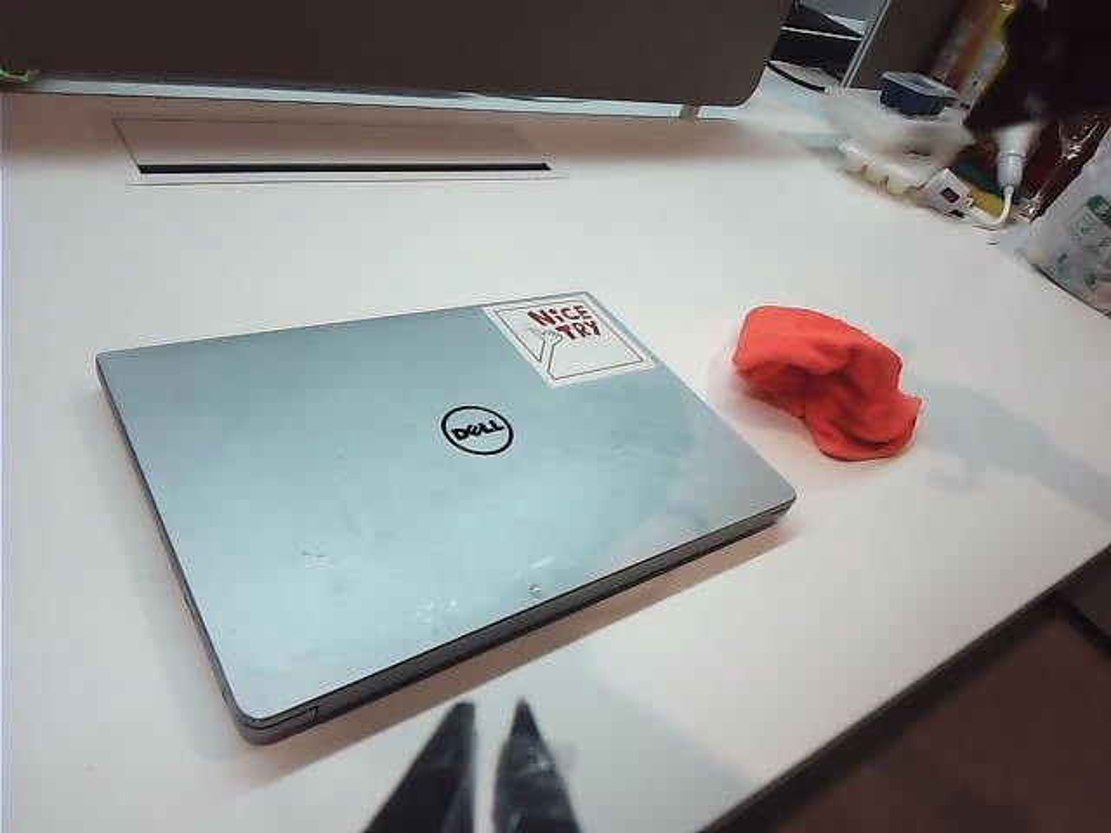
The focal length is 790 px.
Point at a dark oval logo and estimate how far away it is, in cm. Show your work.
Position in the image: (478, 429)
Opposite edges: (441, 431), (512, 431)
Size in the image = 512 - 441 = 71 px
True size ≈ 4.0 cm
Distance = focal length · true size / size in the image = 790 · 4.0 / 71 = 44.5 cm
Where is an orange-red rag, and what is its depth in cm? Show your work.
Position in the image: (828, 375)
Opposite edges: (743, 321), (911, 438)
Size in the image = √((911 - 743)² + (438 - 321)²) = 205 px
True size ≈ 14.9 cm
Distance = focal length · true size / size in the image = 790 · 14.9 / 205 = 57.4 cm
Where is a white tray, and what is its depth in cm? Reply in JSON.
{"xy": [894, 146], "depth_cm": 102.2}
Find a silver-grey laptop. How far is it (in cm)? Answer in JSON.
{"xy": [436, 523], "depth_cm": 38.3}
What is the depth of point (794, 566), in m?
0.456
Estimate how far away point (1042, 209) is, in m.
1.070
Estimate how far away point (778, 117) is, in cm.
119.8
